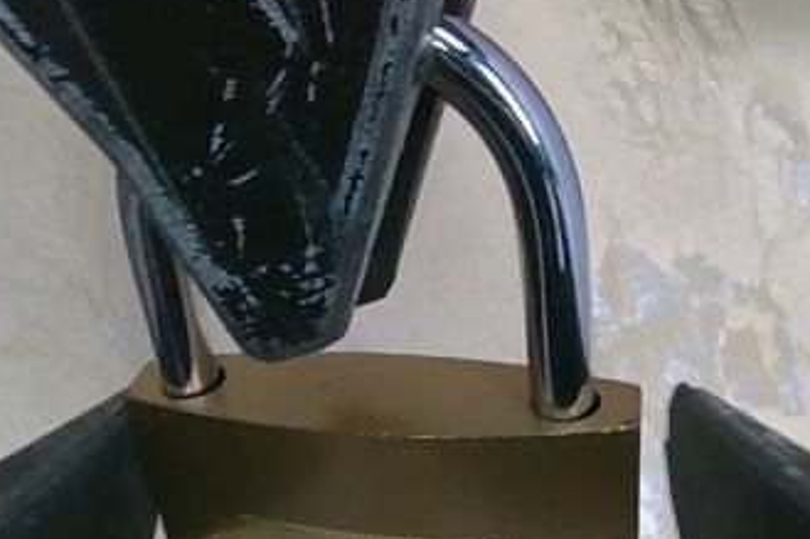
Input: fingertips to the shackle at (478, 79) under 4.4 cm? Return a boolean.
Output: False
Input: At what distance from the camera does the padlock at (400, 530) appear? Tell me briefly.
Output: About 11.9 cm from the camera.
